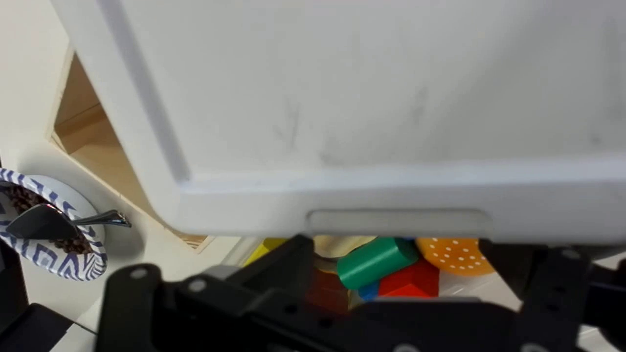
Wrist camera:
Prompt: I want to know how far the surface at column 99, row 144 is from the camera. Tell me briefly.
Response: The surface at column 99, row 144 is at a depth of 26.6 centimetres.

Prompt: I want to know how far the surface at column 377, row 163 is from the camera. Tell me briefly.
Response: The surface at column 377, row 163 is at a depth of 11.8 centimetres.

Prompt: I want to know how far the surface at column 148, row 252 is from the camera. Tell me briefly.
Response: The surface at column 148, row 252 is at a depth of 41.0 centimetres.

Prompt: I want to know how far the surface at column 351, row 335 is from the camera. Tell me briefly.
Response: The surface at column 351, row 335 is at a depth of 7.5 centimetres.

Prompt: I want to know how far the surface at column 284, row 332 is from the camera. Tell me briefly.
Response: The surface at column 284, row 332 is at a depth of 8.7 centimetres.

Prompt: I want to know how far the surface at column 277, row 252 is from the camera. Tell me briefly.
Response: The surface at column 277, row 252 is at a depth of 12.4 centimetres.

